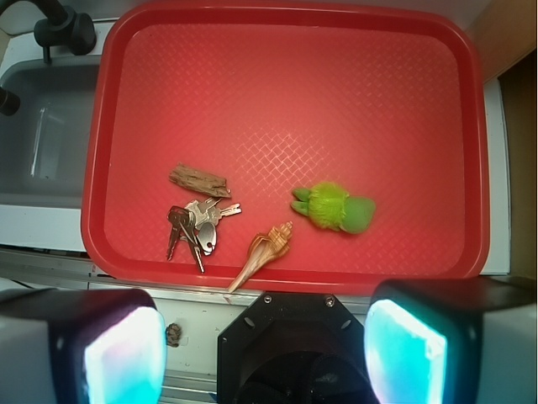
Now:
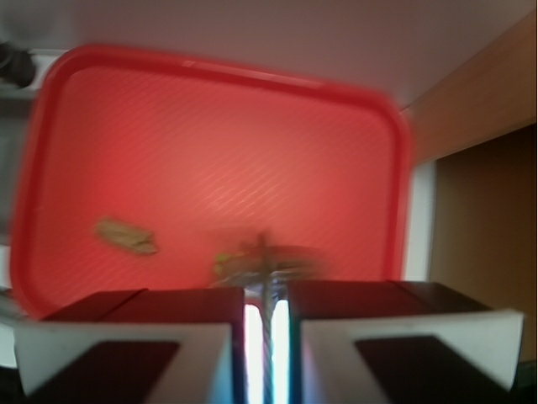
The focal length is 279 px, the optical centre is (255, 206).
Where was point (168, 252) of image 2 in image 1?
[244, 192]
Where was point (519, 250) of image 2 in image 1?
out of view
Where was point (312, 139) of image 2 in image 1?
[375, 69]
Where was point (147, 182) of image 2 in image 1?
[217, 125]
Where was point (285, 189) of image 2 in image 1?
[354, 120]
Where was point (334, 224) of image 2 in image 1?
[409, 151]
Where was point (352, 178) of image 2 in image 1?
[421, 104]
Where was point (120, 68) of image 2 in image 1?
[178, 23]
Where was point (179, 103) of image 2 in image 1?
[239, 48]
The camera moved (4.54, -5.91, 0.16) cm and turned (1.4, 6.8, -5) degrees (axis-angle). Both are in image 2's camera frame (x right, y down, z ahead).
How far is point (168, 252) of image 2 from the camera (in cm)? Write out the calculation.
Same point in image 1: (244, 192)
Lens distortion: small
Without the rotation = (244, 192) rotated by (-1.4, -6.8, 5) degrees = (212, 196)
Parallax in y = 196 − 252 = -56 px
Pixels from centre = 196 − 206 = -10 px
Depth = (focal length × move down − pixels from centre × move ahead) ÷ parallax = (279 × (-5.91) − (-10) × 0.16) ÷ (-56) = (-1648.89 − (-1.6)) ÷ (-56) = -1647.29 ÷ (-56) = 29.4 cm
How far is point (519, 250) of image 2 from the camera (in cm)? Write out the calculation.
Same point in image 1: out of view, so can't triangulate
Depth by eye ≈ 23.5 cm
